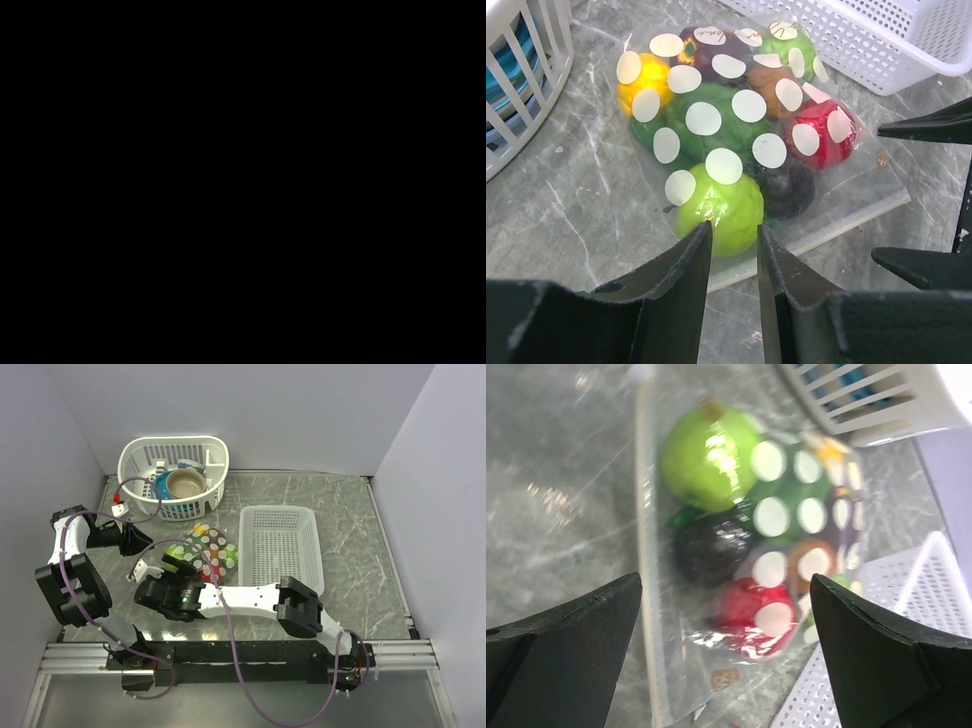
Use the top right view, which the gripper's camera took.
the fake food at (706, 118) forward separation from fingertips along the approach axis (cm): 13
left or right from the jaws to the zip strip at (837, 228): right
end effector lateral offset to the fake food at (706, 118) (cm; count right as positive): -3
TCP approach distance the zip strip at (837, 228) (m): 0.11
